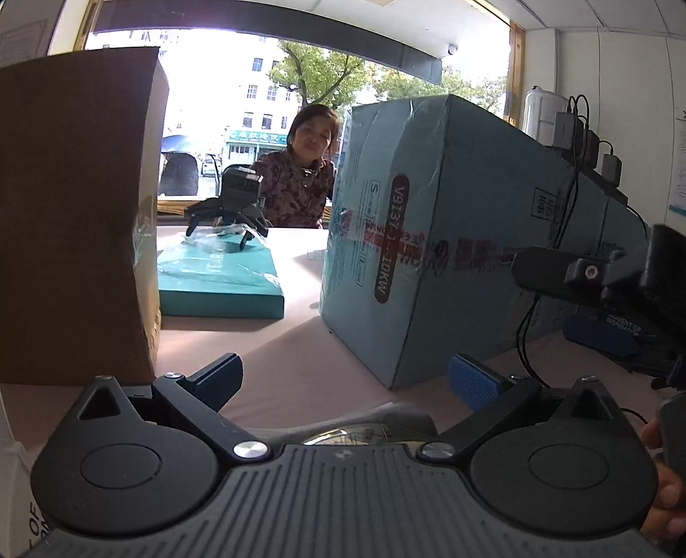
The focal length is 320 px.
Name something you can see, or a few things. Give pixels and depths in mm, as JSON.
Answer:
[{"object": "flat box", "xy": [219, 279], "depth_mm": 423}, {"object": "table", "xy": [295, 364], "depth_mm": 330}, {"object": "person", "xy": [295, 188], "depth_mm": 1187}, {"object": "brown cardboard box", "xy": [73, 214], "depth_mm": 166}, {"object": "large carton", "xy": [429, 241], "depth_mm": 260}]

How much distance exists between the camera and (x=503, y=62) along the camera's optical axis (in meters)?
2.528

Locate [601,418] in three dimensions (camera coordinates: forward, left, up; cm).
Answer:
(6.3, -7.3, -4.0)

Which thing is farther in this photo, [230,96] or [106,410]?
[230,96]

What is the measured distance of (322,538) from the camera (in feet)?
0.124

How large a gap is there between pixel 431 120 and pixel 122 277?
275mm

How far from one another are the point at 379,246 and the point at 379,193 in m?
0.050

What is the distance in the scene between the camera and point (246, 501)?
0.147 feet

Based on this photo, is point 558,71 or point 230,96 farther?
point 230,96

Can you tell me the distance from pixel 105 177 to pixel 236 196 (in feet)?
1.592

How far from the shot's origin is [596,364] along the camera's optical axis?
1.302 ft

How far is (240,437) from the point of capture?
0.065 metres

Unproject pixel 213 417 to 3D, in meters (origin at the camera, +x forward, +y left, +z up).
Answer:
(0.073, 0.034, -0.035)

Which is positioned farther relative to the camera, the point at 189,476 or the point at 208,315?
the point at 208,315

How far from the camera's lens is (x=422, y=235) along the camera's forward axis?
26.2cm

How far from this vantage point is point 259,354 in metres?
0.335

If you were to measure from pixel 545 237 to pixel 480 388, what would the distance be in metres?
0.349

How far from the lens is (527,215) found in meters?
0.327
